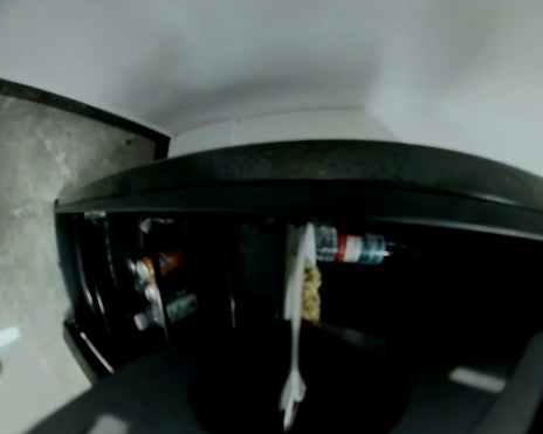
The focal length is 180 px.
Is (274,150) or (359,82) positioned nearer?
(274,150)

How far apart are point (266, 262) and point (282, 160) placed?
32.0 centimetres

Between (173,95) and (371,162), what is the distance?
1.828 feet

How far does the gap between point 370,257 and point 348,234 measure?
2.35 inches

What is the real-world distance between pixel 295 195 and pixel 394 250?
32.6cm

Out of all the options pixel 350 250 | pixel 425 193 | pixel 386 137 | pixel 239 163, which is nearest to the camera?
pixel 425 193

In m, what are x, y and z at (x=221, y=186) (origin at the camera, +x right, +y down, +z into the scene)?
(-0.024, -0.015, 0.086)

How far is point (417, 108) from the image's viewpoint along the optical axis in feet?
1.10

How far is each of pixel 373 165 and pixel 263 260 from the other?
335mm

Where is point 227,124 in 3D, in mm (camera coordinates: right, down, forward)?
(-145, -301, 545)

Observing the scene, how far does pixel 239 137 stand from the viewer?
0.53 metres

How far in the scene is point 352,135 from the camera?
1.353 ft

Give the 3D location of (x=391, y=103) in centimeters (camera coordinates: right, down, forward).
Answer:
(29.5, -30.1, 35.4)

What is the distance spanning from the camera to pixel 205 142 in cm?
57.5

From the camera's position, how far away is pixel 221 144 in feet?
1.80

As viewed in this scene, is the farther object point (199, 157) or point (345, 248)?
point (345, 248)

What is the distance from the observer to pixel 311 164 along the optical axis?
0.07m

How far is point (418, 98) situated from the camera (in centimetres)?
30.4

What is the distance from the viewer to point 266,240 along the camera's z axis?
1.195ft

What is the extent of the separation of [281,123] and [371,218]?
1.636 feet

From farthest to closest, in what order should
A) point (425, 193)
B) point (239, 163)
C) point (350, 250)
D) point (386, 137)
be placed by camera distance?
1. point (386, 137)
2. point (350, 250)
3. point (239, 163)
4. point (425, 193)

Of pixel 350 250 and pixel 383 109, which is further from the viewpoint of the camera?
pixel 383 109

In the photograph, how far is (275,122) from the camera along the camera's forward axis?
0.49 m
